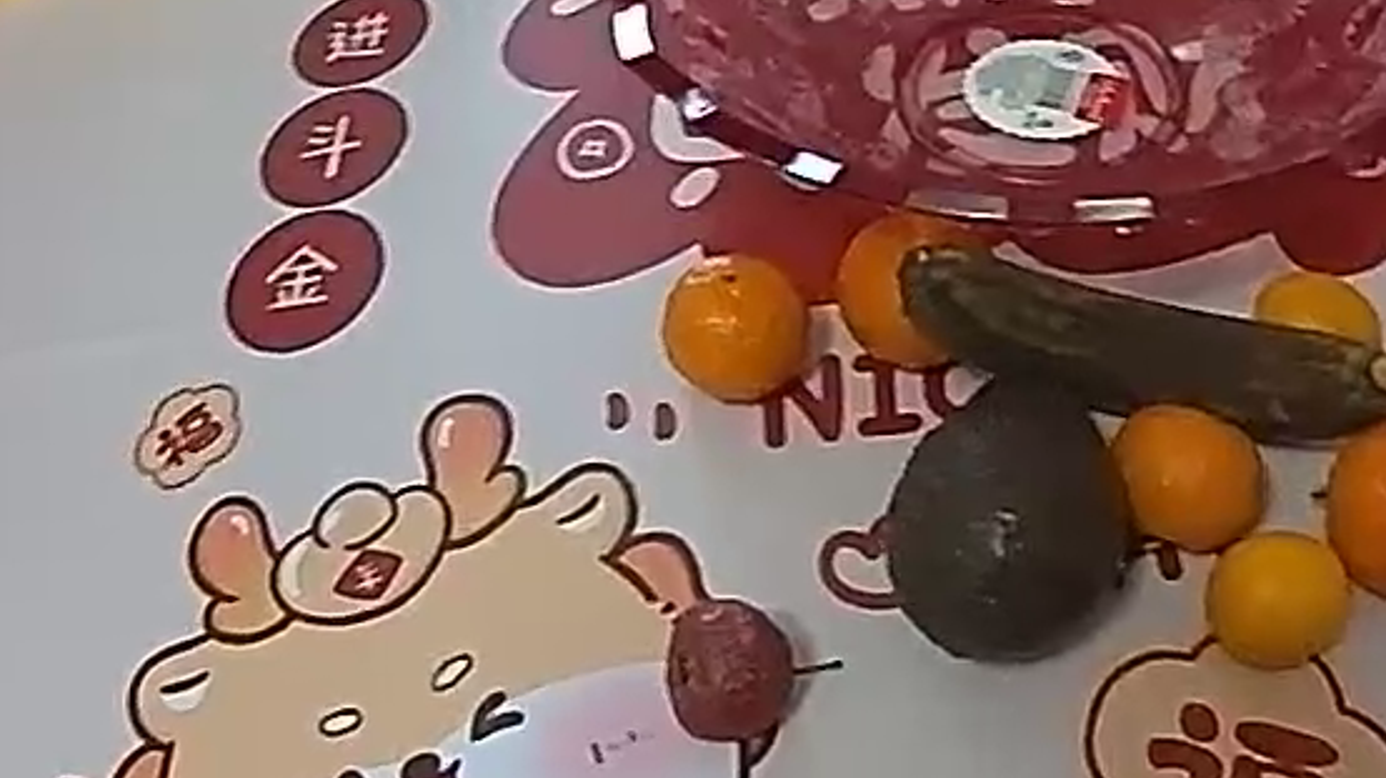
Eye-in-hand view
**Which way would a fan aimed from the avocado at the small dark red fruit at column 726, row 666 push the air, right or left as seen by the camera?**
left

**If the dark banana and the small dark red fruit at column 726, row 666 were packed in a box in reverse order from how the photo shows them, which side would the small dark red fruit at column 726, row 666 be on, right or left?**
right

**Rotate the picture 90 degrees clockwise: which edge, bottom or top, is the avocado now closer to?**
bottom

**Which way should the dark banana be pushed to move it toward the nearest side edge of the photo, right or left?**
right

